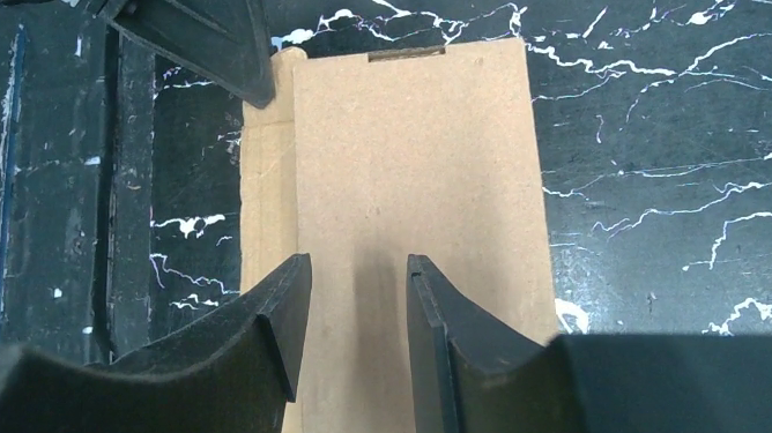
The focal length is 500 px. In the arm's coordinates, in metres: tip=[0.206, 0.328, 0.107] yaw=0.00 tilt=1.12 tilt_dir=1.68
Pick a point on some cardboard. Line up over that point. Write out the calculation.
Cardboard: pixel (418, 166)
Spot straight below the gripper: (377, 275)
Error right in the picture ≈ 0.016 m
Error up in the picture ≈ 0.039 m
Picture right, in the arm's axes = (cos(yaw), sin(yaw)) = (cos(0.00), sin(0.00)) = (1.000, 0.000)
Picture up, in the arm's axes = (-sin(yaw), cos(yaw)) = (0.000, 1.000)
Move = error right × picture right + error up × picture up = 0.016 × (1.000, 0.000) + 0.039 × (0.000, 1.000) = (0.016, 0.039) m
Goal = tip + move = (0.206, 0.328) + (0.016, 0.039) = (0.222, 0.367) m
Length of the move = √(0.016² + 0.039²) = 0.042 m
Lined up before moving (within 0.02 m)? 0.042 ≥ 0.02, so no
